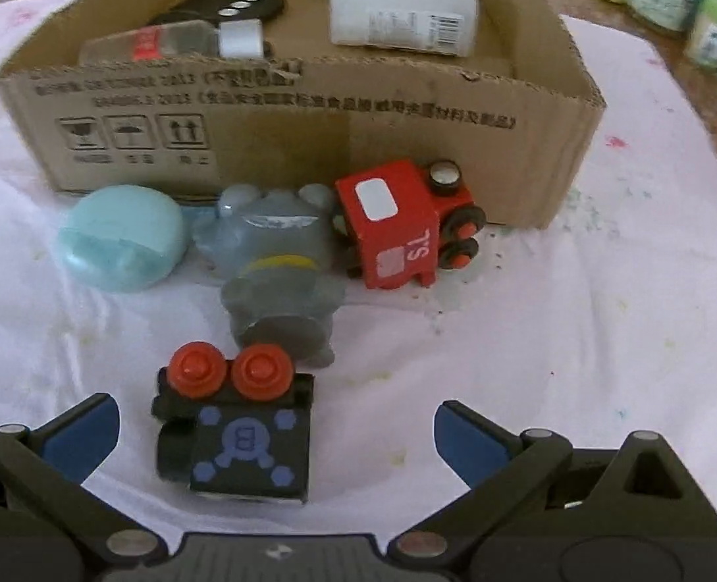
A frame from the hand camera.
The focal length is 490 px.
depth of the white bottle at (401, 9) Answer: about 23.8 cm
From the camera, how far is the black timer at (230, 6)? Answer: about 28.1 cm
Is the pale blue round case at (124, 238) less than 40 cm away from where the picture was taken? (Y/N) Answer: Y
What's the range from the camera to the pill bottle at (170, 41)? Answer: about 19.5 cm
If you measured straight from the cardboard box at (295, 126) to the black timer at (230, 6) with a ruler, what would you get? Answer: about 17.7 cm
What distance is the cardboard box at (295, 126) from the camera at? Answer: about 17.6 cm
